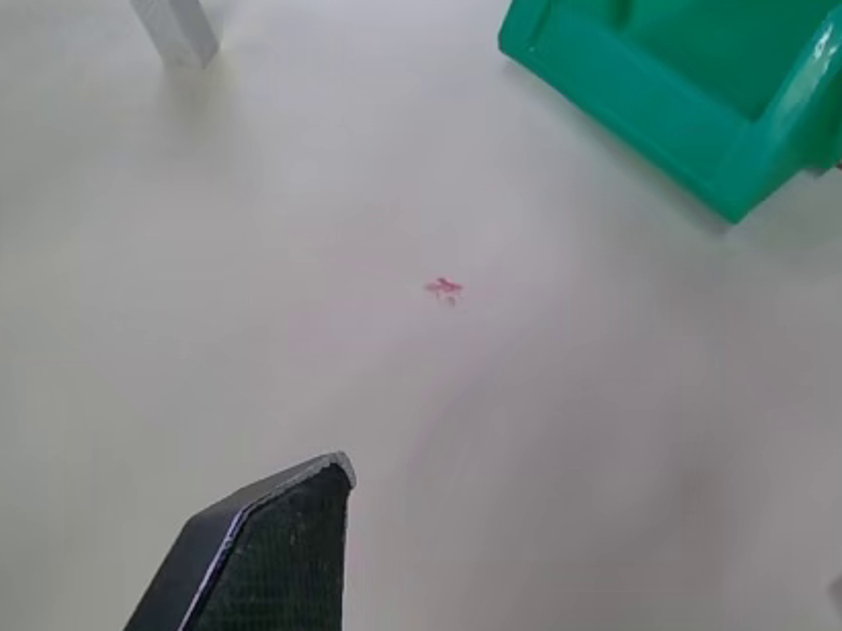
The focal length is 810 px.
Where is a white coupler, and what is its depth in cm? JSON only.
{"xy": [173, 13], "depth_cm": 30.5}
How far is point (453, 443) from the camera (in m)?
0.24
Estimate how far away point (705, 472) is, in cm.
24.1
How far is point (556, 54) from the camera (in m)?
0.30
